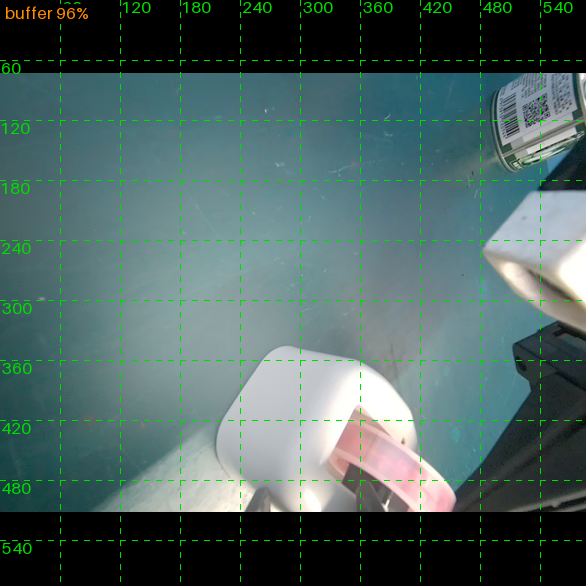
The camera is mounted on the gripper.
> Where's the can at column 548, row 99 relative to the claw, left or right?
right
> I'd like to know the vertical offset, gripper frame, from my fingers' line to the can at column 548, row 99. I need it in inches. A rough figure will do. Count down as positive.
-5
